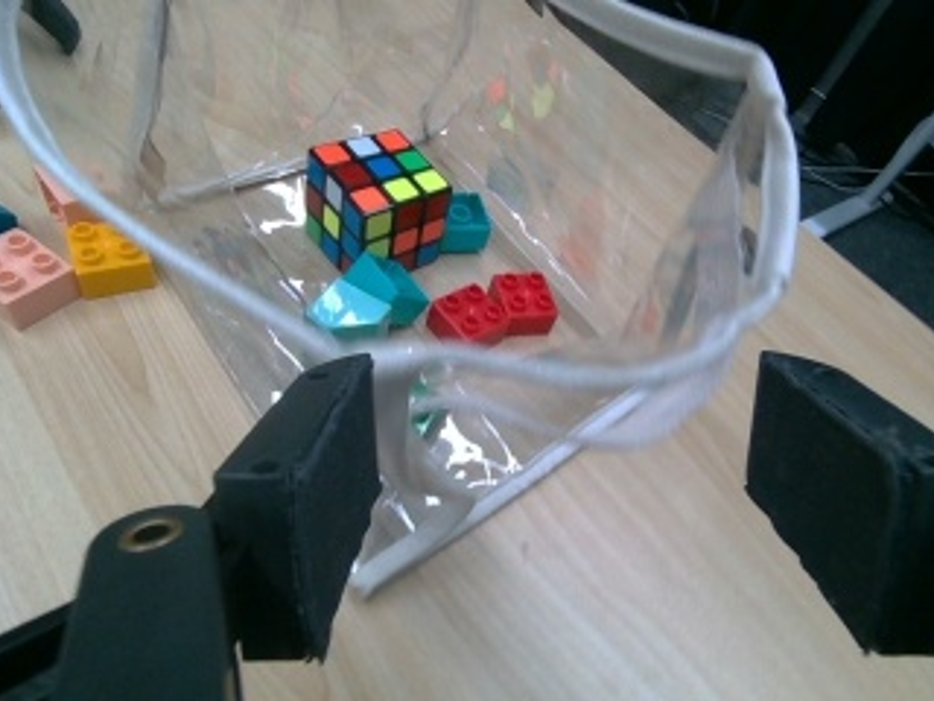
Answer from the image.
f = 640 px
the colour-tiled cube at pixel (380,191) width estimate = 3.1 inches
the colour-tiled cube at pixel (380,191) distance from lens = 12.6 inches
